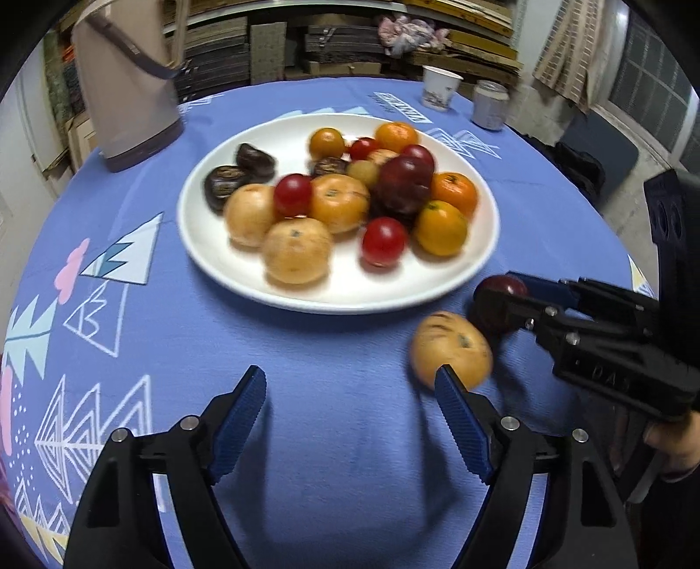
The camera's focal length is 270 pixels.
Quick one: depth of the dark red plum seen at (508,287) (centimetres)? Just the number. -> 14.3
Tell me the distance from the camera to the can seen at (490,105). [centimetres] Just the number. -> 33.8
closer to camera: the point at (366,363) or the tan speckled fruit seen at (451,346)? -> tan speckled fruit seen at (451,346)
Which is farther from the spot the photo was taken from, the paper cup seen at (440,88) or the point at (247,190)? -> paper cup seen at (440,88)
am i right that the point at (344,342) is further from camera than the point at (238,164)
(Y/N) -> N
